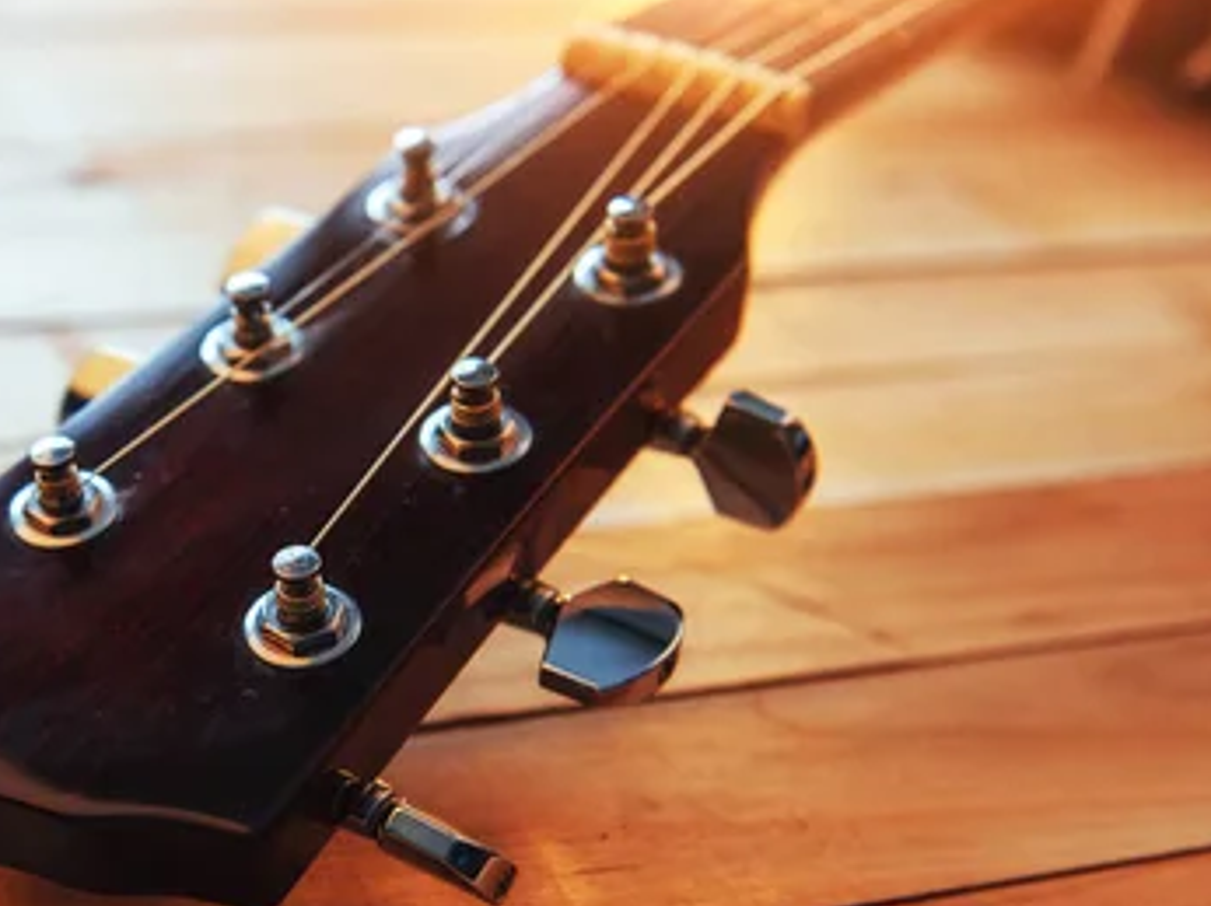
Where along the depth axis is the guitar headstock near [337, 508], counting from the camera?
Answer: Estimated at 45.1cm.
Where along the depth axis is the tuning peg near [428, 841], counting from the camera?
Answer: Estimated at 42.2cm.
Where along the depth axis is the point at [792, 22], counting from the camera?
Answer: Estimated at 55.6cm.
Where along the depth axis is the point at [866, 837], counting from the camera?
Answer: Estimated at 49.9cm.
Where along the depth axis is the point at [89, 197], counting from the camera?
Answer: Estimated at 67.3cm.
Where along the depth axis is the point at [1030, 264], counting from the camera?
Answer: Estimated at 66.7cm.
